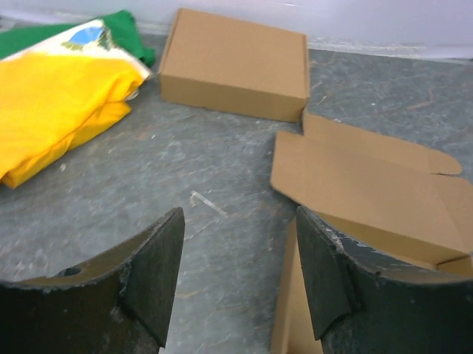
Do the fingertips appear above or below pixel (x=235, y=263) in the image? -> Above.
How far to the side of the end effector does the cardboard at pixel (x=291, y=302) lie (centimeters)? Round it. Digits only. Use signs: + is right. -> 7
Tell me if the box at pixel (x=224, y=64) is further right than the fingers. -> No.
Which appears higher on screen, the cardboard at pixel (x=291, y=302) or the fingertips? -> The fingertips.
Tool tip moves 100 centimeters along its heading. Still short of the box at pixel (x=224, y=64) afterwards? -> No.
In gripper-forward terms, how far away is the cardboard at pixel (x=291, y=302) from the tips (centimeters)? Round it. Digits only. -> 3
